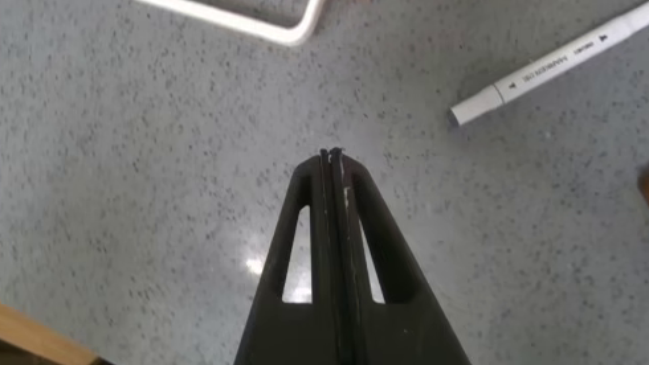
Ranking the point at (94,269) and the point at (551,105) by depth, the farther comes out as the point at (94,269).
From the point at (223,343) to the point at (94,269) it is 12.9 centimetres.
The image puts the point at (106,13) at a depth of 34.5 centimetres.
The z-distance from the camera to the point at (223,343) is 34.2 centimetres.
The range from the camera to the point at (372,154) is 32.1 centimetres.
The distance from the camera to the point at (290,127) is 32.9 centimetres.
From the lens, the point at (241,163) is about 33.5 centimetres away.
